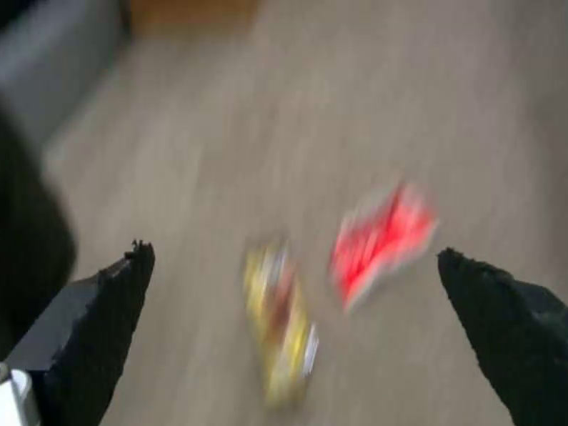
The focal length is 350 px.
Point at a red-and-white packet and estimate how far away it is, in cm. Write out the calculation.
Location: (386, 234)
Endpoints: (331, 274), (427, 203)
Size in pixels = √((427 - 331)² + (274 - 203)²) = 119 px
True size ≈ 16.3 cm
Depth = focal length · true size / size in pixels = 350 · 16.3 / 119 = 47.9 cm
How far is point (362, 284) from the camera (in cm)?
46.4
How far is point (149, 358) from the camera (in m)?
0.469
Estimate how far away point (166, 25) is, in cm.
89.9
